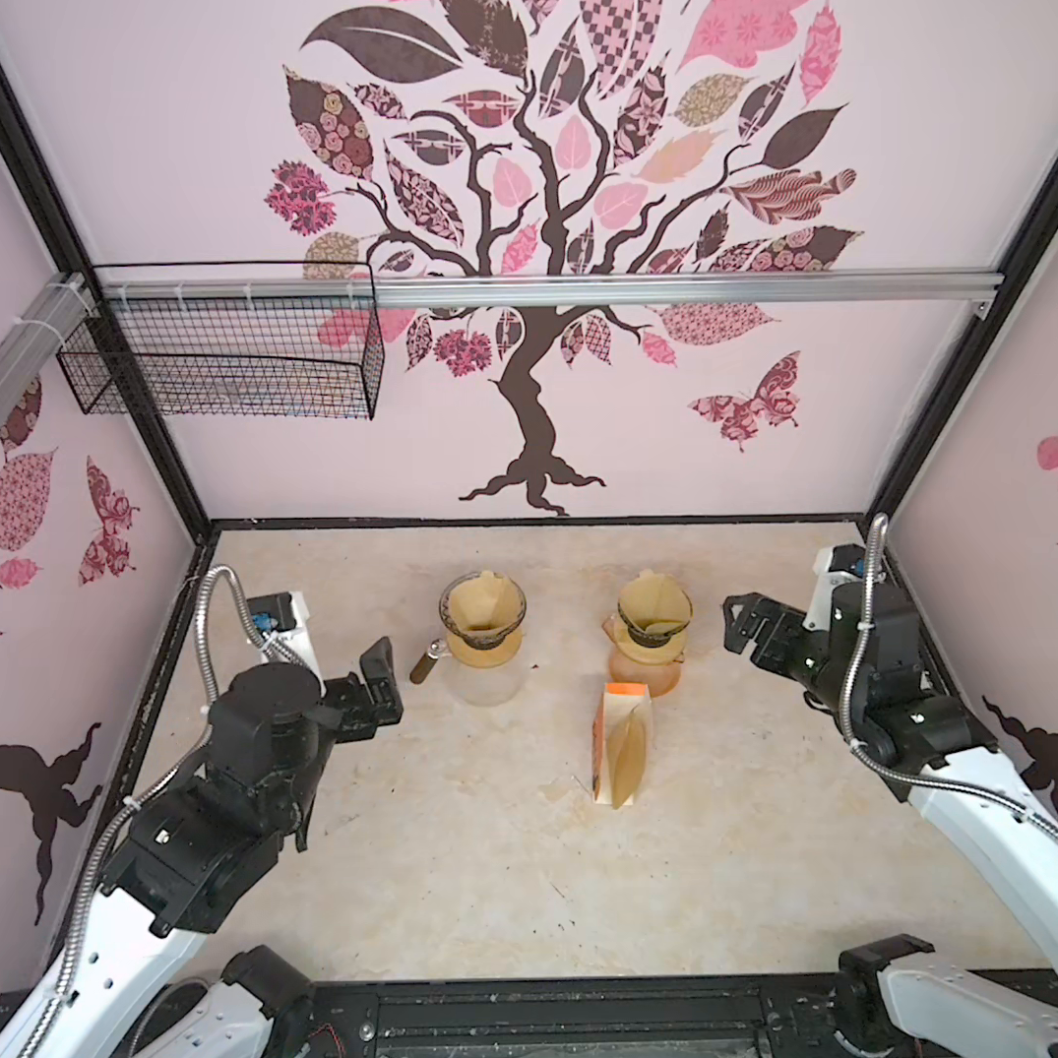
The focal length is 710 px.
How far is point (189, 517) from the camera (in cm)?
120.2
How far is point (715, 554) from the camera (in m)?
1.19
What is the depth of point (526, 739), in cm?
97.4
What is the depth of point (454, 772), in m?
0.95
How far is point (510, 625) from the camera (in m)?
0.89
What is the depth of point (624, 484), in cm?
124.1
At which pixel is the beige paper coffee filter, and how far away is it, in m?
(488, 598), 0.929 m
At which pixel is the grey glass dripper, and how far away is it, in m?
(483, 637), 0.876 m
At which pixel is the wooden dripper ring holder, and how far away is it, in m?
(486, 658), 0.916 m
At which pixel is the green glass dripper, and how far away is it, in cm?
(660, 632), 95.2 cm
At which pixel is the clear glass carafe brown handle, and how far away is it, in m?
(478, 686), 1.025 m
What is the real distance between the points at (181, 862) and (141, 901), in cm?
3.0
